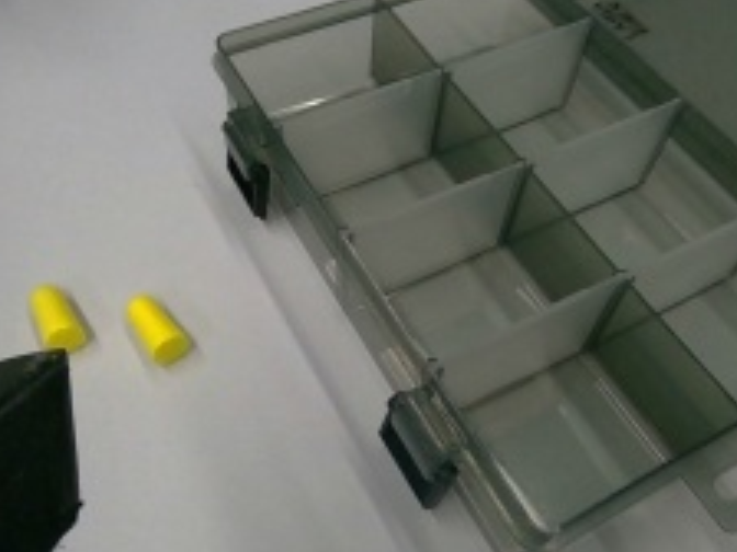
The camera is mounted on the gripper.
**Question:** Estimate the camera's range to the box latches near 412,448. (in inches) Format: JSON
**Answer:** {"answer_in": 7.4}

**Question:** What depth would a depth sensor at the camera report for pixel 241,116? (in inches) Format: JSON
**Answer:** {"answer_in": 9.4}

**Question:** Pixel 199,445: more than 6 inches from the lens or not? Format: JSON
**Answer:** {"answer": true}

